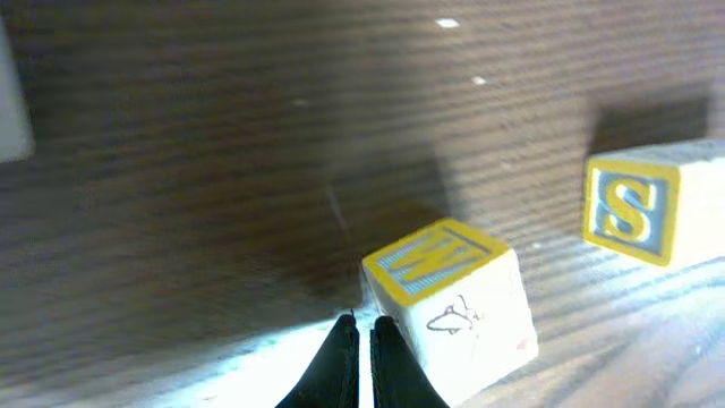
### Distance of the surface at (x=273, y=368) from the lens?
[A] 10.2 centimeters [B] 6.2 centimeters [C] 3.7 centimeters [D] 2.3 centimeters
[A]

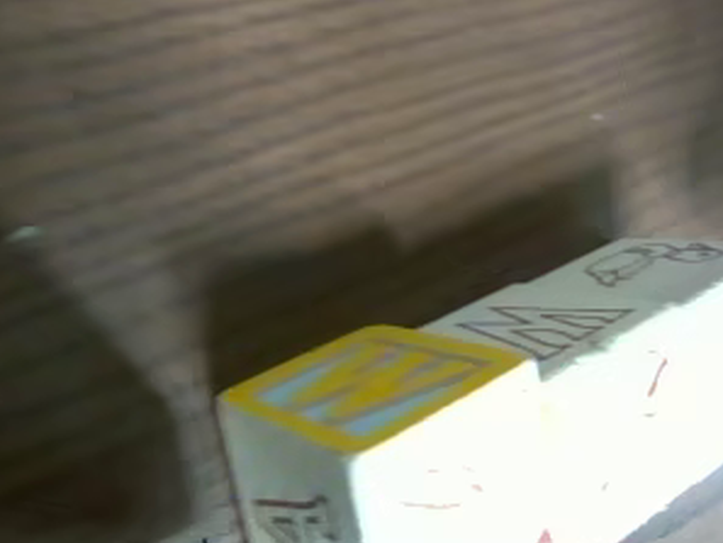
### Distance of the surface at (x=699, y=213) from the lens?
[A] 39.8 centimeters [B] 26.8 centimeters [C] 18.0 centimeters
[C]

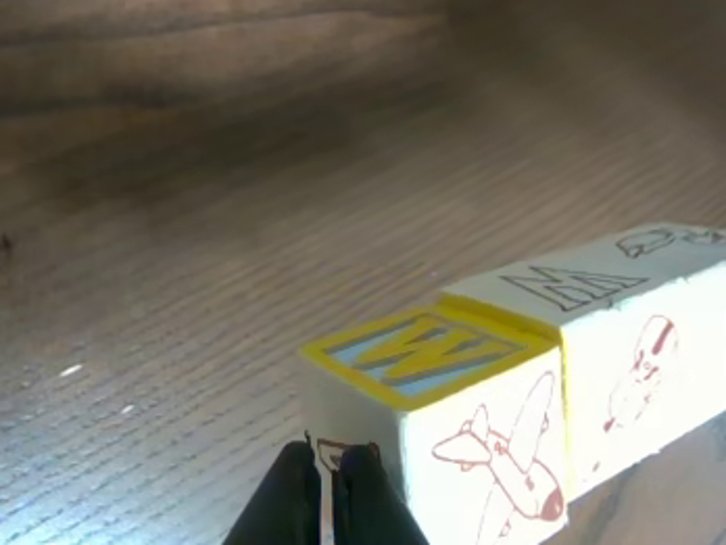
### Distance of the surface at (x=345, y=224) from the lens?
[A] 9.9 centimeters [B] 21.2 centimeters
[B]

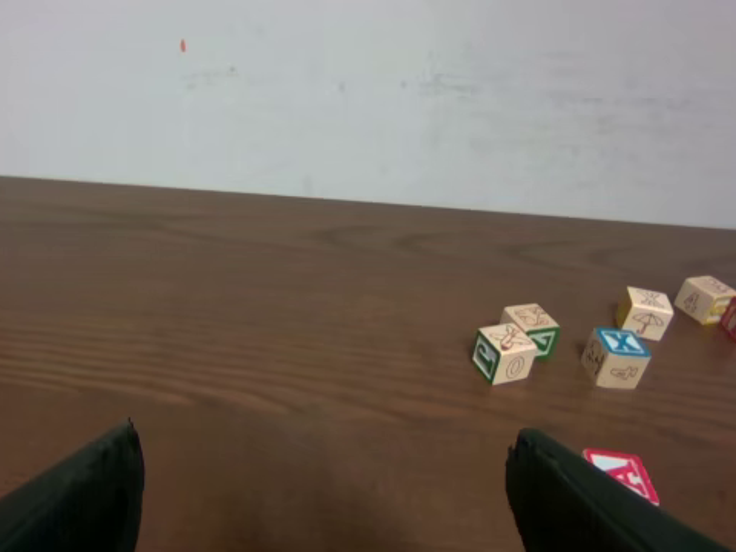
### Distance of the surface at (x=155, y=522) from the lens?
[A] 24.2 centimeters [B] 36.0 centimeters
[A]

